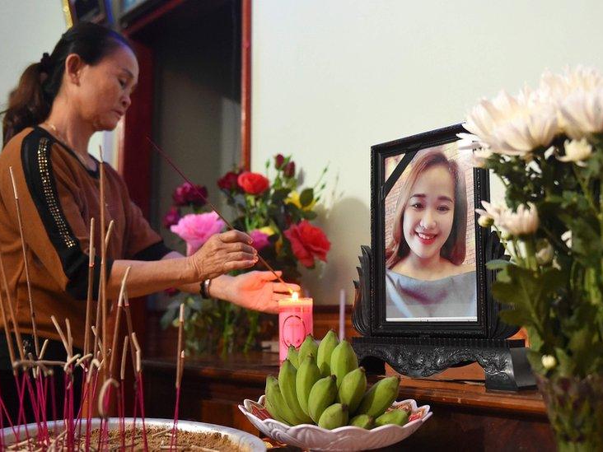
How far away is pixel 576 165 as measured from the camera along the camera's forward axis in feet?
1.84

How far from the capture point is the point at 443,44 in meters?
1.34

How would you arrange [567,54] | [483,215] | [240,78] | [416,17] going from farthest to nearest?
[240,78], [416,17], [567,54], [483,215]

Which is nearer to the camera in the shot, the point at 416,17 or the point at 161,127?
the point at 416,17

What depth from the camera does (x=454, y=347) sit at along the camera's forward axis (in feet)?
2.88

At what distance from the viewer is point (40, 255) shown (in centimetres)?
111

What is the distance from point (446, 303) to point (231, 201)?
2.58 ft

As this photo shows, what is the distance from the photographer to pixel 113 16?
254 centimetres

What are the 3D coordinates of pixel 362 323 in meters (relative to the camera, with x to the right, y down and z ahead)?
(0.10, 0.16, 1.03)

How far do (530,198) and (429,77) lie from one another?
83 cm

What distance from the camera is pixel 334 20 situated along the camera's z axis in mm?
1601

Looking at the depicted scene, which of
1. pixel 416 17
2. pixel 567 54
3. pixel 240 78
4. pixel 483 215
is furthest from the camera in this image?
pixel 240 78

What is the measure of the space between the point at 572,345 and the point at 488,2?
932 mm

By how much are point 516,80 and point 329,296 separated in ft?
2.10

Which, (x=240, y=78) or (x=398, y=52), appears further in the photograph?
(x=240, y=78)

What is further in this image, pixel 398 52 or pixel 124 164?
pixel 124 164

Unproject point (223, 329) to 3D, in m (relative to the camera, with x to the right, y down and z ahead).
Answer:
(-0.19, 0.25, 1.55)

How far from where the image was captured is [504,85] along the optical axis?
1.21m

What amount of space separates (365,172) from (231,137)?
1357 millimetres

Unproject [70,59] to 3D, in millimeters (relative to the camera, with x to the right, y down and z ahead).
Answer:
(-485, -350, 1332)

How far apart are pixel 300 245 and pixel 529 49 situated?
2.03 feet

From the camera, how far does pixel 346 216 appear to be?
4.92ft

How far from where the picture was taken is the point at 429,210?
98cm
